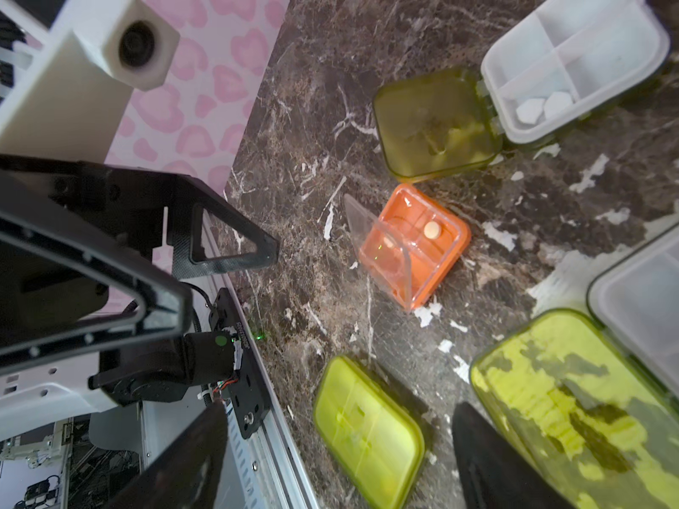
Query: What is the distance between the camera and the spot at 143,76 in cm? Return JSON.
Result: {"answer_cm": 13.2}
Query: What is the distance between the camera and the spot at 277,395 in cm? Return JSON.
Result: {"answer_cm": 33.1}
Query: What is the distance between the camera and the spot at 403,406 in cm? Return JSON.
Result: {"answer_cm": 20.5}
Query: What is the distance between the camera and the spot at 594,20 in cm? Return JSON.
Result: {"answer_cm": 14.7}
